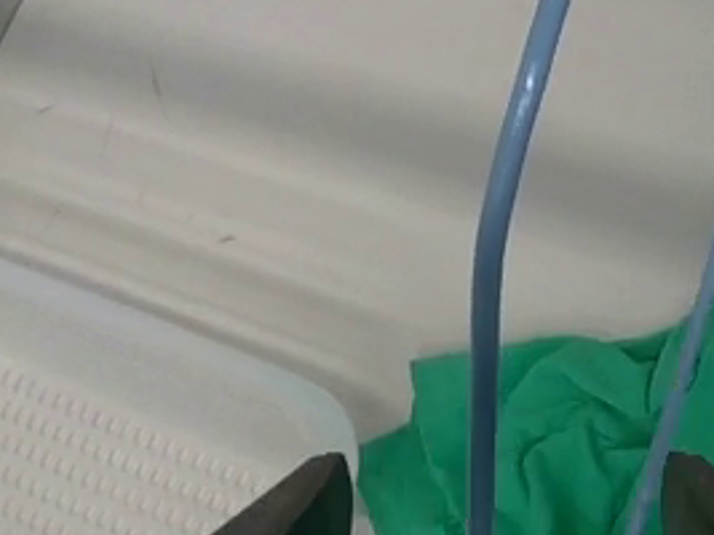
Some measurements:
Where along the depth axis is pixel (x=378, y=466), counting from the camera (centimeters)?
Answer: 52.1
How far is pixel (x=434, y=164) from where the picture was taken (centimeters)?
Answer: 58.6
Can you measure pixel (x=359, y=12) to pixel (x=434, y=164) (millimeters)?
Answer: 115
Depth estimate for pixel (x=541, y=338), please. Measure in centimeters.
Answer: 52.8
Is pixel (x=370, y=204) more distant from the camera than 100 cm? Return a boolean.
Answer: False
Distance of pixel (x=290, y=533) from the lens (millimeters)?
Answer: 114
